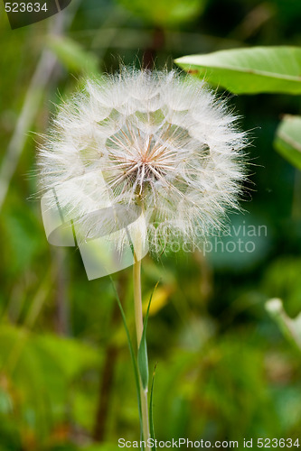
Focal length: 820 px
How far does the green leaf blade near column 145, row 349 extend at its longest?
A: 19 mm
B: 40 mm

B: 40 mm

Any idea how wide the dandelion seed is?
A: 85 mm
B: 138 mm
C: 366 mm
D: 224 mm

A: 85 mm

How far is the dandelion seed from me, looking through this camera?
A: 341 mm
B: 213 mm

A: 341 mm

